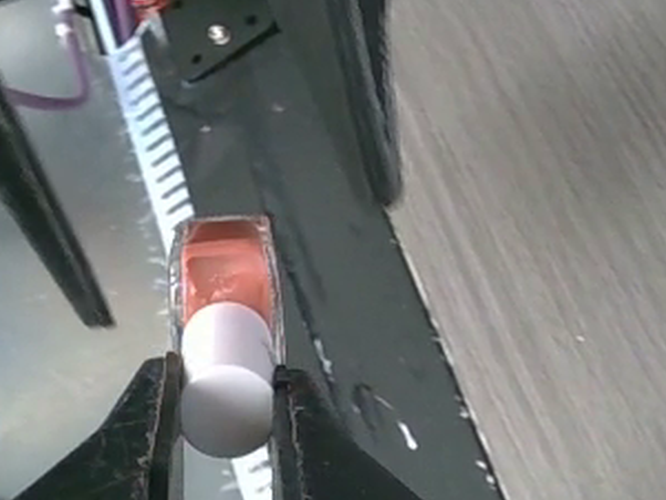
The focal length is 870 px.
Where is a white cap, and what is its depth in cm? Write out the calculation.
Position in the image: (229, 346)
Edges: (186, 380), (271, 380)
Size in pixels = 271 - 186 = 85 px
Real size ≈ 1.3 cm
Depth = focal length * real size / size in pixels = 870 * 1.3 / 85 = 13.3 cm
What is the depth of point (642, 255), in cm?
36.0
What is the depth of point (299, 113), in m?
0.458
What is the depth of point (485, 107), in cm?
40.5
